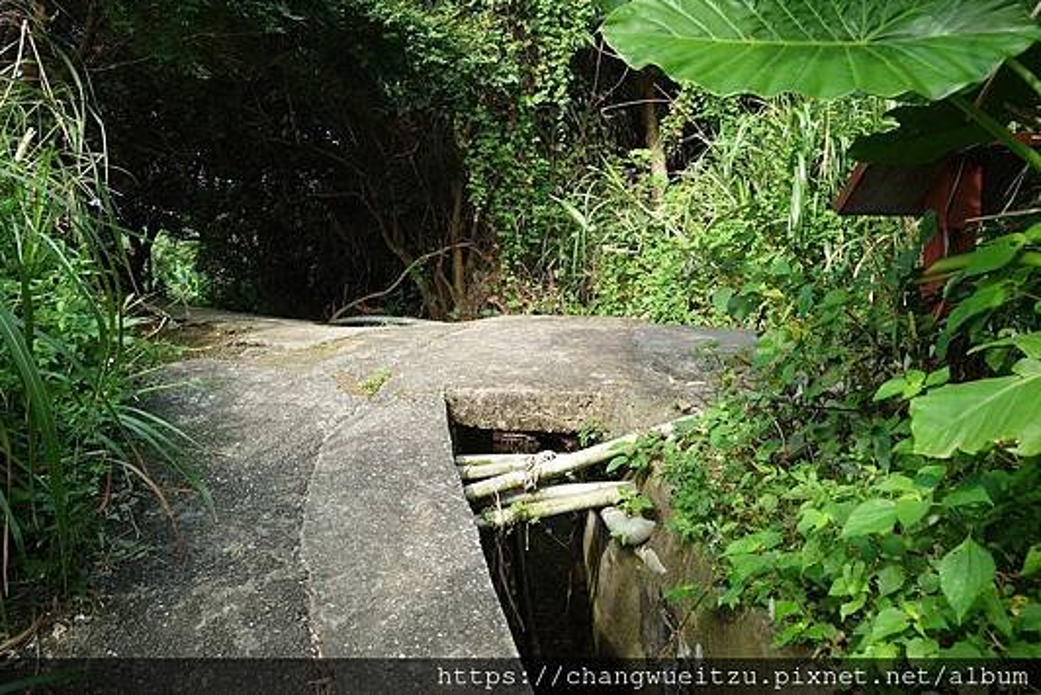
Tell me how wide the large green leaf at [965, 574] is.
Answer:
approx. 0.1 meters
Is the width of the cut bamboo stalk at [548, 468] above 0.082 meters? Reply YES or NO.
Answer:
NO
farther from camera: the large green leaf at [965, 574] or the cut bamboo stalk at [548, 468]?
Answer:
the cut bamboo stalk
